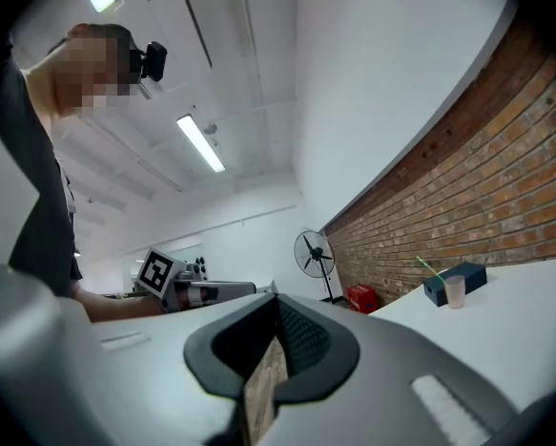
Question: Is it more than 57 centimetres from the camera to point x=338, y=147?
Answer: Yes

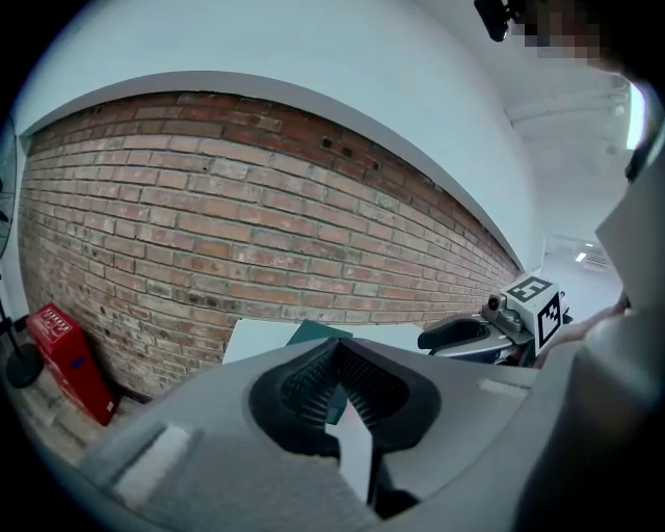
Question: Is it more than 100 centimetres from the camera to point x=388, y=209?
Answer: No

